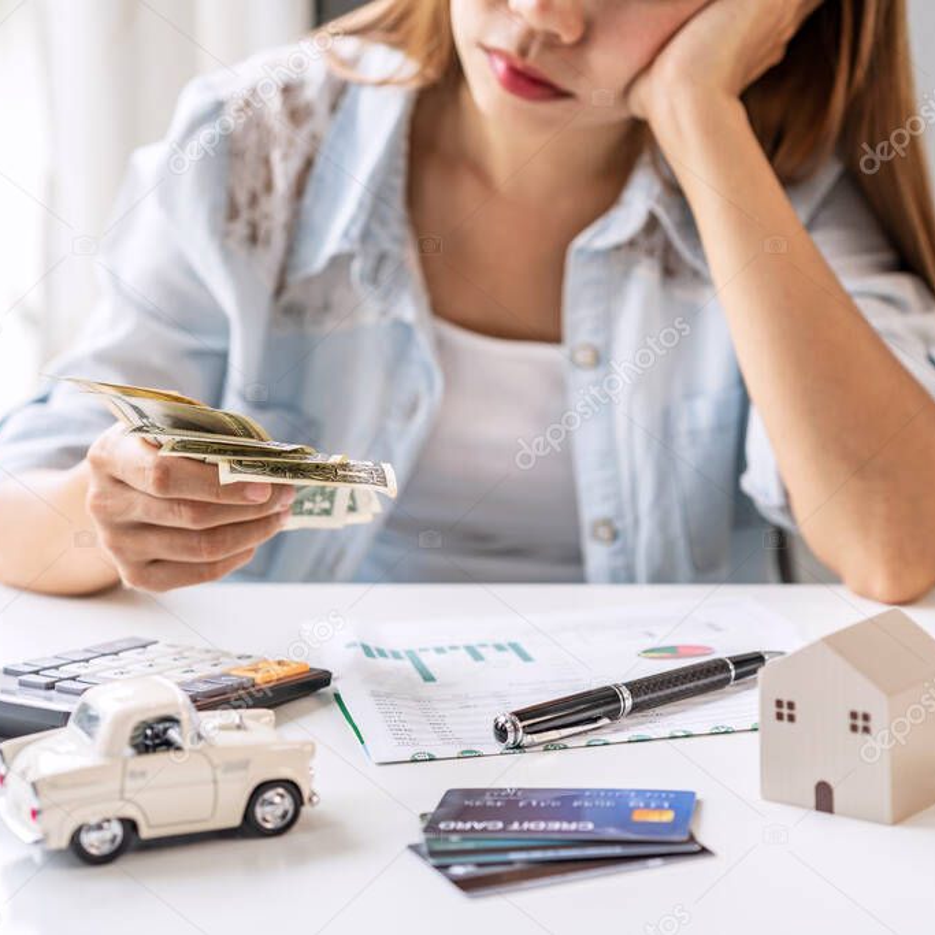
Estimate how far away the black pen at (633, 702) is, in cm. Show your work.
Edge pixels: (492, 733), (779, 656)
Physical span across the line of sight ≈ 16.6 cm
Apparent span = √((779 − 492)² + (733 − 656)²) = 297 px
Focal length ≈ 1280 px
Depth = focal length × physical span ÷ apparent span = 1280 × 16.6 ÷ 297 = 71.5 cm
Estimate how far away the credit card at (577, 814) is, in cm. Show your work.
Edge pixels: (428, 814), (695, 814)
Physical span across the line of sight ≈ 11.8 cm
Apparent span = 695 − 428 = 267 px
Depth = focal length × physical span ÷ apparent span = 1280 × 11.8 ÷ 267 = 56.6 cm
